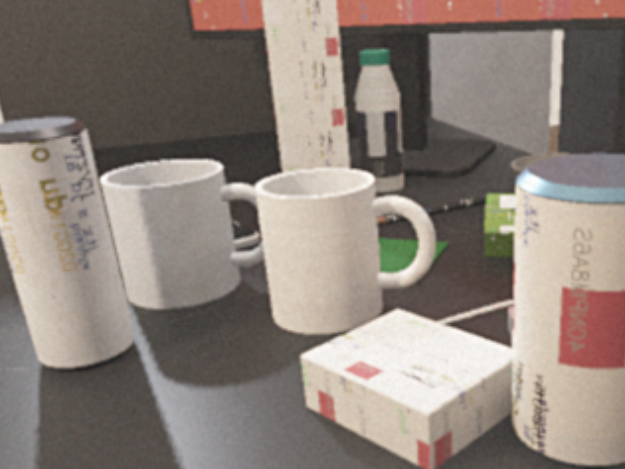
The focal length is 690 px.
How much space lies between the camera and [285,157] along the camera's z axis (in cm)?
67.4

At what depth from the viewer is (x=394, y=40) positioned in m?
0.847

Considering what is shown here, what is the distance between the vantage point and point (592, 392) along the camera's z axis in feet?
0.842

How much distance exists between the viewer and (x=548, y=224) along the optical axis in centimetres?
24.8

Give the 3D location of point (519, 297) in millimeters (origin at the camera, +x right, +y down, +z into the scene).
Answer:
(85, 26, 275)

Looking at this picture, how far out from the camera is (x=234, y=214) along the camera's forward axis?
27.56 inches

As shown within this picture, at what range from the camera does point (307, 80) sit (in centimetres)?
65.2

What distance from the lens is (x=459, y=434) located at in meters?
0.292

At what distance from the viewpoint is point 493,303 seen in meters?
0.441

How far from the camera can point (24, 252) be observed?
1.276 ft

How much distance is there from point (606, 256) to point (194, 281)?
1.016ft

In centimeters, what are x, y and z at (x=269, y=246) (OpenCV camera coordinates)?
(-2.5, 0.8, 42.7)

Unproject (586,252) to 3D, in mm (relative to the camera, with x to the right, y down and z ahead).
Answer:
(99, 6, 241)
